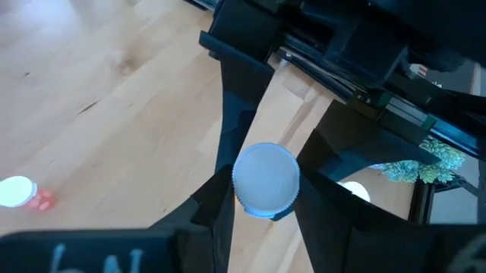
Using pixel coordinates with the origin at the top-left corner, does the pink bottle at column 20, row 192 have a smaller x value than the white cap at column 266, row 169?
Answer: yes
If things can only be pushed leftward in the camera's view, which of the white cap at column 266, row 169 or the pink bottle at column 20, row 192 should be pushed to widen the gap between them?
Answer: the pink bottle
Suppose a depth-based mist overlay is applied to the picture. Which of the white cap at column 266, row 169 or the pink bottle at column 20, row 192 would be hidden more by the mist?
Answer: the pink bottle
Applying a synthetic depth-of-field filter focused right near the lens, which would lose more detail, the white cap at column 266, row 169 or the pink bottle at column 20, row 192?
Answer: the pink bottle
